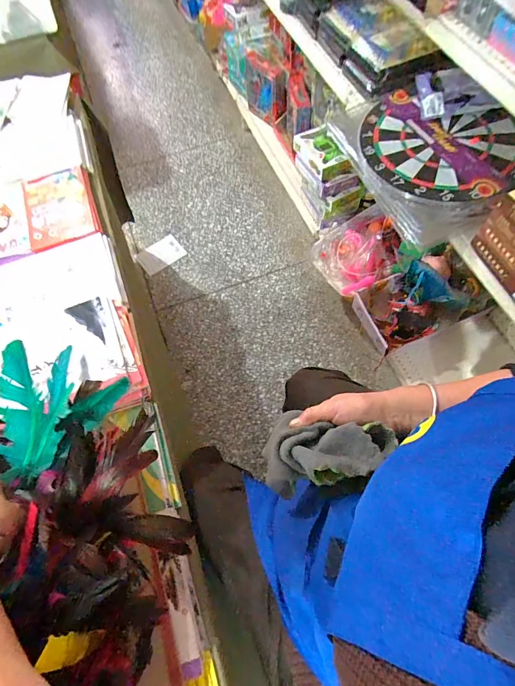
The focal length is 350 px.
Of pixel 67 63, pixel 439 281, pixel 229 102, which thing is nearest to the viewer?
pixel 439 281

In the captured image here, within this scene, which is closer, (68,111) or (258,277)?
(68,111)

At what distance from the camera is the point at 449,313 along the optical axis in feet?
3.333

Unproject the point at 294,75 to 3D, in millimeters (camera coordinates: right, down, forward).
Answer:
(139, -989, 1397)

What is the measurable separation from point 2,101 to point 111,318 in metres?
0.696

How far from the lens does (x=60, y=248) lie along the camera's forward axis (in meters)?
0.733

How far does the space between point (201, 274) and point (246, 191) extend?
0.501m

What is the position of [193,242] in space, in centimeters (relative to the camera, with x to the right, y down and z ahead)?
(-26.5, -40.4, 149.0)

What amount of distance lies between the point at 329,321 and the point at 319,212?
15.64 inches

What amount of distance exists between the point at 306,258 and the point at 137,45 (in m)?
1.522

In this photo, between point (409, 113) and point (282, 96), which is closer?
point (409, 113)

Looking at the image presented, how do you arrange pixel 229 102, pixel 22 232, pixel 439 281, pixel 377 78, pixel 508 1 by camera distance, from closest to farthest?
pixel 508 1 → pixel 22 232 → pixel 377 78 → pixel 439 281 → pixel 229 102

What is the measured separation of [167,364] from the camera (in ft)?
4.012

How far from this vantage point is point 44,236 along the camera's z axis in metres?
0.731

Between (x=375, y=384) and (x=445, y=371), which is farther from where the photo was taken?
(x=375, y=384)

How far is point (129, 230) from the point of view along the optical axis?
4.858 ft

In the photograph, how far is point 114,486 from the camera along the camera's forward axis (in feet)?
1.114

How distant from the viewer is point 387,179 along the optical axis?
29.43 inches

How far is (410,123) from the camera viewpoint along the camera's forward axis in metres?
0.801

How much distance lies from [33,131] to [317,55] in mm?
806

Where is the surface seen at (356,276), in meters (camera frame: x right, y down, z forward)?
(0.323, -0.207, 1.157)

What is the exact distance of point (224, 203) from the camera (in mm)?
1586

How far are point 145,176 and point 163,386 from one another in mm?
1001
